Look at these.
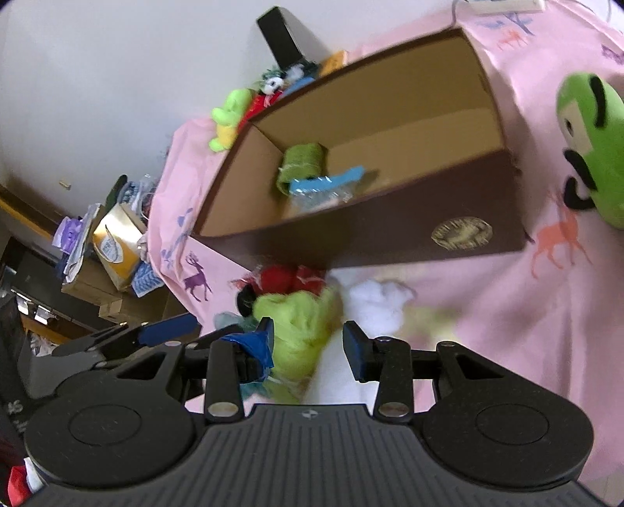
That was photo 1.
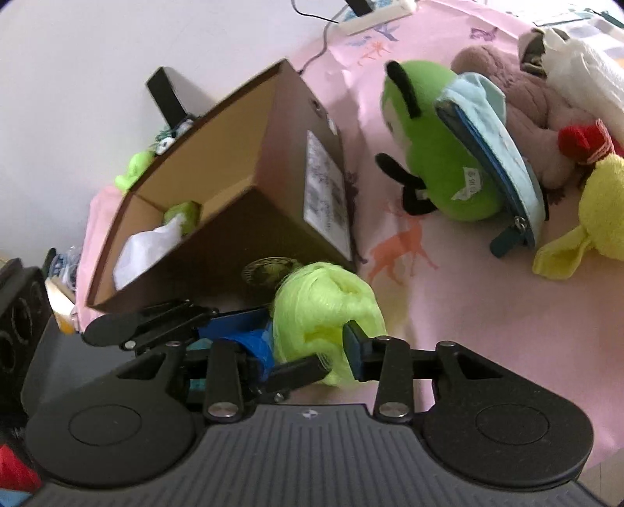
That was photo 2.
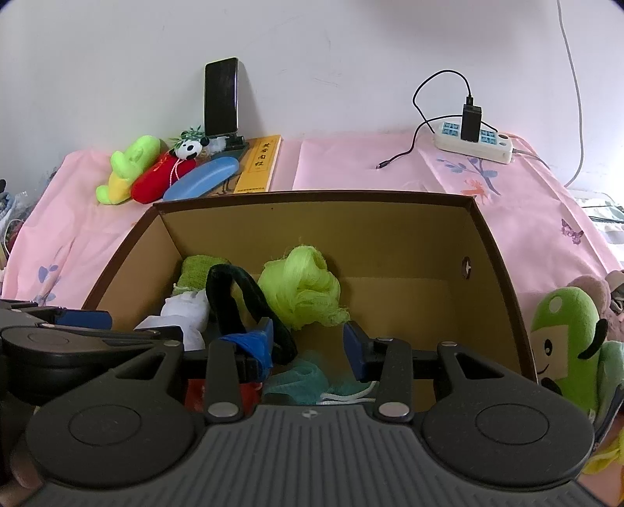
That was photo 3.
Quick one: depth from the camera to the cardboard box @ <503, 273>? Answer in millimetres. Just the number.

167

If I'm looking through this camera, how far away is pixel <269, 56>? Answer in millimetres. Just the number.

475

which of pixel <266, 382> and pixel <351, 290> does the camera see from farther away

pixel <351, 290>

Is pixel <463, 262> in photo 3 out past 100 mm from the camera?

Yes.

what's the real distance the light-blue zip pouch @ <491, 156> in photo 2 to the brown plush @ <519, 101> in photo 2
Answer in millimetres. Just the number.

96

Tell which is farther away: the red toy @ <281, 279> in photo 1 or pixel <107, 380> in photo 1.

red toy @ <281, 279> in photo 1

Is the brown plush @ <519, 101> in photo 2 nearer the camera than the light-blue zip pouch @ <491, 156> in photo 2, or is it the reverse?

light-blue zip pouch

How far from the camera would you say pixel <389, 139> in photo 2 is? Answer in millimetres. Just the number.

252

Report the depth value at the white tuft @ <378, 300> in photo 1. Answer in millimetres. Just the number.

242

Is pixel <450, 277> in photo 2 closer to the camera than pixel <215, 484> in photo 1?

No.

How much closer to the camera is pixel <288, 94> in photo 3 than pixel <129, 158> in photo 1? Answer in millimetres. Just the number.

490

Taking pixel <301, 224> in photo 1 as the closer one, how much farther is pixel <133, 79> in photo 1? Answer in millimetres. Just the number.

469

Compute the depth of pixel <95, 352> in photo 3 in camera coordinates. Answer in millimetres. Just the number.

78

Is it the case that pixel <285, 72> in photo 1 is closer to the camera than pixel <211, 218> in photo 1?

No.

